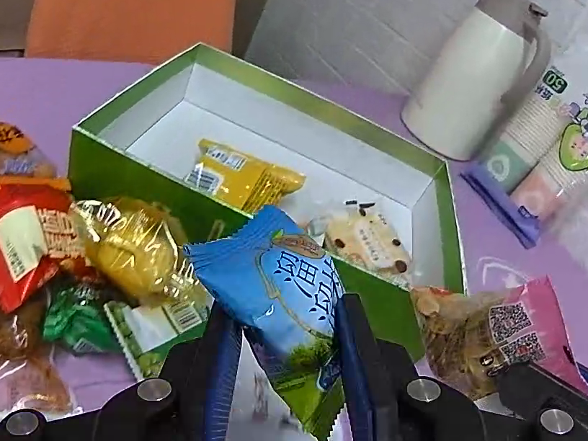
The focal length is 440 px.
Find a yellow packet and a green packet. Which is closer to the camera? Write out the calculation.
Yellow packet: at (236, 178), depth ≈ 30.7 cm
Green packet: at (76, 321), depth ≈ 19.2 cm
Depths: 19.2 < 30.7
Answer: green packet
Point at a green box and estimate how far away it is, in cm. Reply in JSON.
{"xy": [156, 139], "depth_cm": 37.4}
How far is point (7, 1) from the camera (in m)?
0.594
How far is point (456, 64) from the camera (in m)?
0.540
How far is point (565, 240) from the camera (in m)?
0.535
